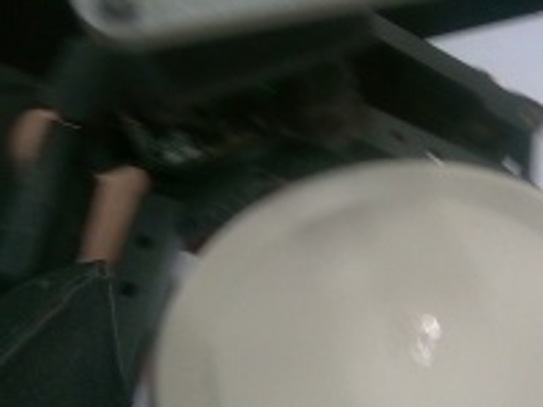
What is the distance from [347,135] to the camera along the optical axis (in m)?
0.159

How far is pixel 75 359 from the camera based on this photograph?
80mm

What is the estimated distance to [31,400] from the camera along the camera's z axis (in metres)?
0.072

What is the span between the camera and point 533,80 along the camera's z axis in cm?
43.1

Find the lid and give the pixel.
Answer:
(421,370)

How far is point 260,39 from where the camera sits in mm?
134

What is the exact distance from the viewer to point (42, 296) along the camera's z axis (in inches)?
3.19

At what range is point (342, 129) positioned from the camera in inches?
6.20

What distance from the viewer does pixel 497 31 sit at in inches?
19.29
